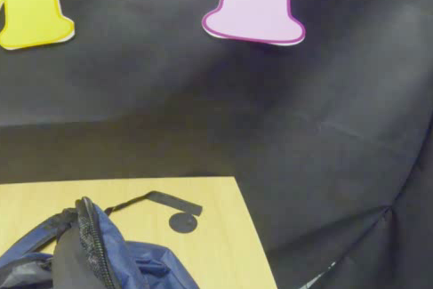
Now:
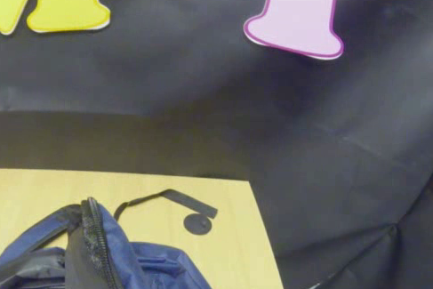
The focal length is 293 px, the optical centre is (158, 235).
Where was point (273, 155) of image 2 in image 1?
[254, 147]
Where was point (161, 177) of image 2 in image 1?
[144, 180]
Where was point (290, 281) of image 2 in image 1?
[286, 274]
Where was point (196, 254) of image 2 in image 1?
[183, 252]
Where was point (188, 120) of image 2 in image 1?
[163, 121]
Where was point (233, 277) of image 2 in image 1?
[222, 272]
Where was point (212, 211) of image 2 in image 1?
[198, 208]
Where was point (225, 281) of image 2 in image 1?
[214, 277]
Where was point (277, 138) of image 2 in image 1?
[255, 130]
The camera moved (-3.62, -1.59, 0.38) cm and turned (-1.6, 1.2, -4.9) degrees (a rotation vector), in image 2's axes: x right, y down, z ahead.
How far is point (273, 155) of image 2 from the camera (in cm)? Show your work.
In image 1: (254, 147)
Lens distortion: too large to triangulate
Depth by eye ~ 57.8 cm
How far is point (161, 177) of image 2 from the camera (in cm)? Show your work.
In image 1: (144, 180)
Lens distortion: too large to triangulate
Depth by eye ~ 65.7 cm
